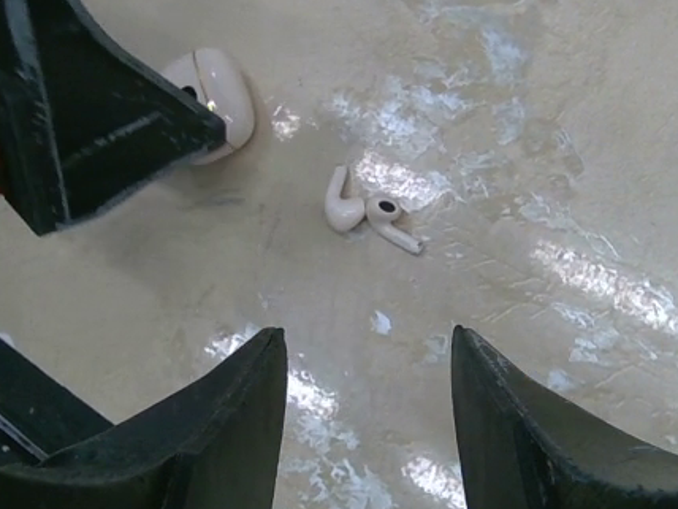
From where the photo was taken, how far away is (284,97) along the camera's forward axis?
0.306 meters

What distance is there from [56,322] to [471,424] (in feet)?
0.887

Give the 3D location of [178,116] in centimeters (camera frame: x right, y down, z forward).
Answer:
(-6.0, -5.1, 23.7)

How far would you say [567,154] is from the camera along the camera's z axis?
0.260m

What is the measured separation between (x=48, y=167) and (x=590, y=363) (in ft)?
0.686

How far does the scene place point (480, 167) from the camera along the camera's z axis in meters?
0.271

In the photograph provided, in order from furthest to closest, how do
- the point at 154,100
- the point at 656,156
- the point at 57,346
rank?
1. the point at 57,346
2. the point at 656,156
3. the point at 154,100

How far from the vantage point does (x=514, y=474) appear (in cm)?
8.0

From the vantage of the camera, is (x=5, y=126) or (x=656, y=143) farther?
(x=656, y=143)

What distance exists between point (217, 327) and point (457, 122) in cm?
14.5

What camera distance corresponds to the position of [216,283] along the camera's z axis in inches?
11.85

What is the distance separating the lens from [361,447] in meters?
0.266

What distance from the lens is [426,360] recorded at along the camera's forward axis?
0.866ft

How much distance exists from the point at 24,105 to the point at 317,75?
0.484 ft

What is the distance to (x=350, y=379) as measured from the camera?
273 millimetres

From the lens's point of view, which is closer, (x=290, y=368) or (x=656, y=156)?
(x=656, y=156)

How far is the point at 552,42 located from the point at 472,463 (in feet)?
0.712

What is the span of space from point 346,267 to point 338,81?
9.0cm

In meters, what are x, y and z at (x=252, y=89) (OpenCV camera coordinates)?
(-0.042, -0.082, 0.313)

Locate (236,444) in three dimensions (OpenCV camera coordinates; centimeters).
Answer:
(-1.5, 2.9, 9.5)

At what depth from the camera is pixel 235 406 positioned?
95 millimetres

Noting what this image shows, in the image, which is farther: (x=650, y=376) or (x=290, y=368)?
(x=290, y=368)

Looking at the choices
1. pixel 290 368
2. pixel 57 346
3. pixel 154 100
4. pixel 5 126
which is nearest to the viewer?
pixel 5 126
